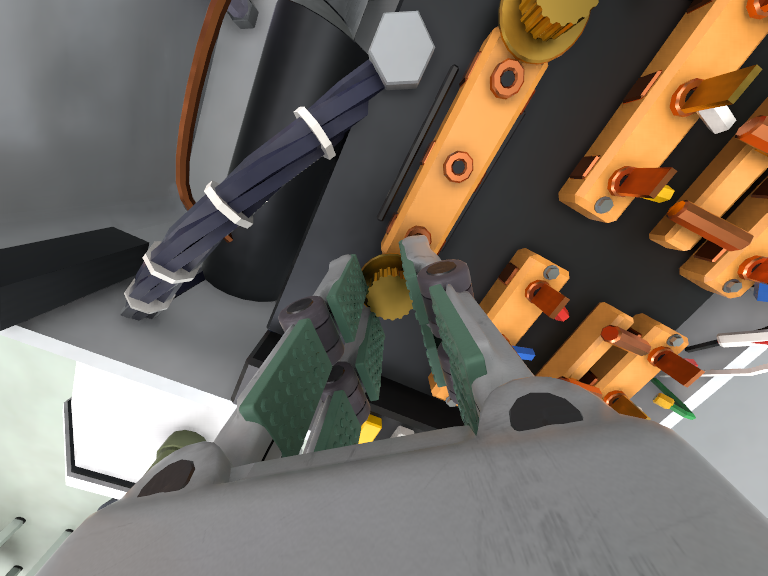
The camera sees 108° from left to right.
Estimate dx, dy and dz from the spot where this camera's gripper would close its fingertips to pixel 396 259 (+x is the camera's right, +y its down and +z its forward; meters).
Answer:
(0.003, -0.024, 0.015)

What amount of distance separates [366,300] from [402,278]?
0.096 ft

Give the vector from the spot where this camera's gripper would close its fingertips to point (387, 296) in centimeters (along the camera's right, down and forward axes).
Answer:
(-0.2, -0.5, 0.7)

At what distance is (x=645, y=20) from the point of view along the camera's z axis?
12.9 cm

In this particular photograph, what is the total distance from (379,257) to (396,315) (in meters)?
0.031

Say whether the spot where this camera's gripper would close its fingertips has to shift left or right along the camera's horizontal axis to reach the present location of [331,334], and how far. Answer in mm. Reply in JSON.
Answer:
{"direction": "left", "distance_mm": 21}

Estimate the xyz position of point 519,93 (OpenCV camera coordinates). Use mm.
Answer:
(59, -84, 122)

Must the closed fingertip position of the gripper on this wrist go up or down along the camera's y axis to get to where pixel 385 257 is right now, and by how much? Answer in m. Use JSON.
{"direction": "up", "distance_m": 0.025}

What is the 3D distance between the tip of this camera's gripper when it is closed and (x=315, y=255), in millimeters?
67

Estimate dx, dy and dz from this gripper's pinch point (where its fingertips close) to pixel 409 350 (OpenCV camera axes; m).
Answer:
(0.014, 0.034, 0.067)

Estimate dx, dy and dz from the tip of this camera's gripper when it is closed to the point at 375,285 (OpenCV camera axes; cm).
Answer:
(-0.7, -1.1, 0.4)

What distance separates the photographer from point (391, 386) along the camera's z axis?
0.688ft

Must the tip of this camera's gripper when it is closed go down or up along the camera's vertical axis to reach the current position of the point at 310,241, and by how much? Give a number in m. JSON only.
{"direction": "up", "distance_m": 0.037}

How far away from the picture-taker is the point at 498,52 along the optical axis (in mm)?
116

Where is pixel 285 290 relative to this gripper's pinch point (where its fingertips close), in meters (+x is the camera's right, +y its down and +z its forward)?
(-0.065, -0.008, 0.049)

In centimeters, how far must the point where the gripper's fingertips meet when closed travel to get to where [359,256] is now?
5.3

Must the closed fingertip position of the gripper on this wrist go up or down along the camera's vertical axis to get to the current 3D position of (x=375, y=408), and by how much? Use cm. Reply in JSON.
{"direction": "down", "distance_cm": 6.9}

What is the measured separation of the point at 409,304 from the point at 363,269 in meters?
0.030

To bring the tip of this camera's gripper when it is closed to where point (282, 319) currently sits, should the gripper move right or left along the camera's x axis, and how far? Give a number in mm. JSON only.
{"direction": "left", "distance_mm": 35}

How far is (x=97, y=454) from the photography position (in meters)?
0.287
